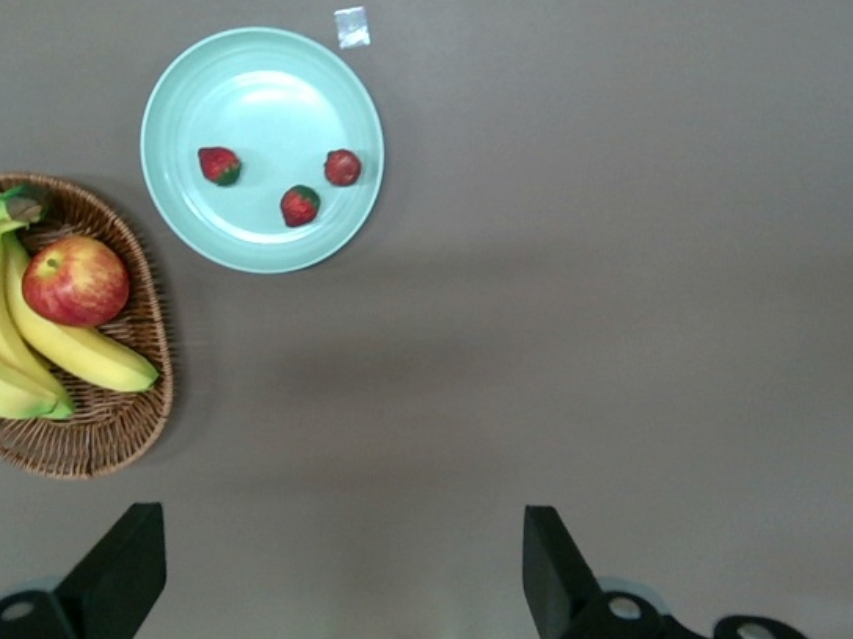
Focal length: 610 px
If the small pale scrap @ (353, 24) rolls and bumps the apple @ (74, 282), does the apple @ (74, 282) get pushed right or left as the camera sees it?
Left.

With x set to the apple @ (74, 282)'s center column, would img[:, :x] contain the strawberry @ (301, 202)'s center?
No.

